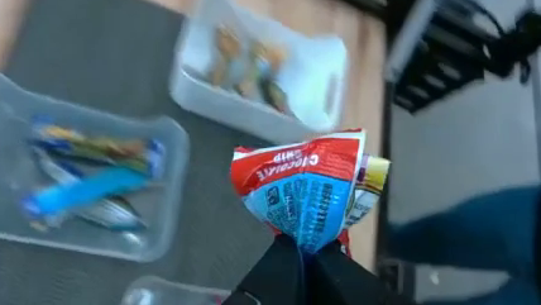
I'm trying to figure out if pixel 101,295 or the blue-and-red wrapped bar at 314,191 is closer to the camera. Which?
The blue-and-red wrapped bar at 314,191 is nearer.
